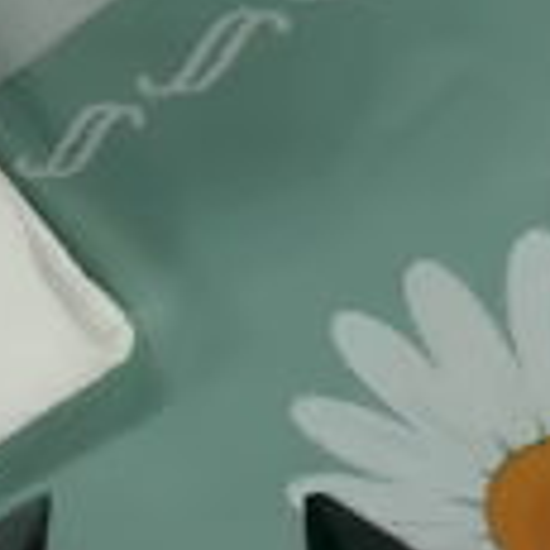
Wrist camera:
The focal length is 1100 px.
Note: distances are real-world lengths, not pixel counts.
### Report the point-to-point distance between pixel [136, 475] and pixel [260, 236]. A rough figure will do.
0.07 m.

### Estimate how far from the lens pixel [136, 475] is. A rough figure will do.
0.27 m.

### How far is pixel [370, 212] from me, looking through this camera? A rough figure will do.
0.23 m.

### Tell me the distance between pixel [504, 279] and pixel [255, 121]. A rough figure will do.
0.06 m.

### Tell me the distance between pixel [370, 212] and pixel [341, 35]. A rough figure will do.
0.04 m.

